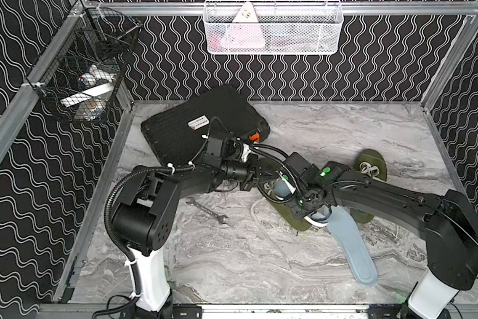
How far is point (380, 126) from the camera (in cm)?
116.2
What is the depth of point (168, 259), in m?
0.858
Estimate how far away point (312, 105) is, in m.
1.233
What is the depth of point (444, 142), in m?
1.165
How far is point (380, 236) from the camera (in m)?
0.901
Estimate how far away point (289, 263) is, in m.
0.857
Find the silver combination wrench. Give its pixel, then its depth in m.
(221, 217), 0.927 m
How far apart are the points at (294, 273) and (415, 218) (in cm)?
44.8
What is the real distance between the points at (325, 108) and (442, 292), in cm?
77.0
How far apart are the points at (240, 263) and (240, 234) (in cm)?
8.2
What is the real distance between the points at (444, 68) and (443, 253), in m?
0.859
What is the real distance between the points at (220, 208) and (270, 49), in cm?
49.8
